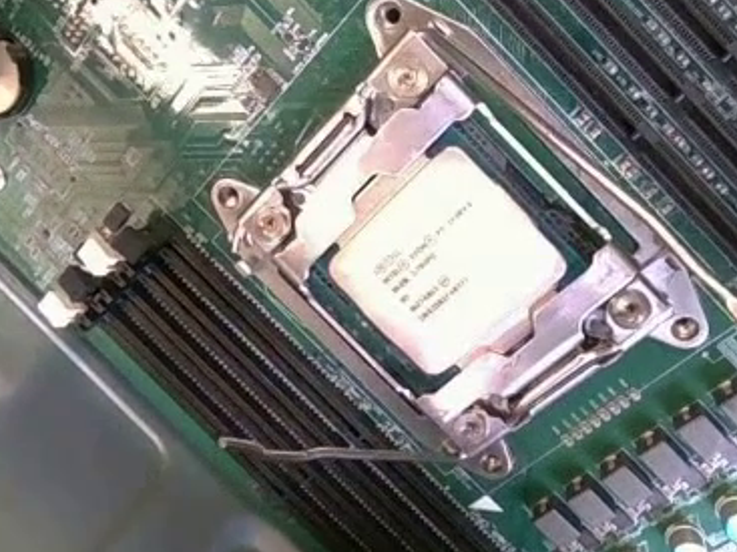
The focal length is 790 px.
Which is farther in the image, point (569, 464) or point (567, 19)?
point (569, 464)

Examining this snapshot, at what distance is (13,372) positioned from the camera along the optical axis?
193 mm

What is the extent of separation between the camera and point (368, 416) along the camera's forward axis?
20.5 cm

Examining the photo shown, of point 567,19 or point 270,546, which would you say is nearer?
point 567,19

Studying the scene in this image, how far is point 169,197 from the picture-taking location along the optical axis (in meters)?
0.20

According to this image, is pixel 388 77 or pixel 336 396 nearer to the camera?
pixel 388 77

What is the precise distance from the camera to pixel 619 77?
0.554 ft

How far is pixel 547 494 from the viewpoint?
0.661 feet

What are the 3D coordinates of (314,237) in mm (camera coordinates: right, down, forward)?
(-13, -9, 186)

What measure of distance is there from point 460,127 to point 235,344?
0.253 ft

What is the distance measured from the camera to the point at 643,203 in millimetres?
176

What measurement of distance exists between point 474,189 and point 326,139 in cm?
3.4

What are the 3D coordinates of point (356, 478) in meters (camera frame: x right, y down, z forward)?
(-0.003, 0.054, 0.208)

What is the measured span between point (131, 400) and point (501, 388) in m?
0.10

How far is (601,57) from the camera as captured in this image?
168 mm

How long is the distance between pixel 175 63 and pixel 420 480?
120 millimetres

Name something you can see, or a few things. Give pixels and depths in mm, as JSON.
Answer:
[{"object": "cpu cover", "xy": [310, 211], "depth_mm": 185}]

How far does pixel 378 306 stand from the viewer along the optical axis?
187mm
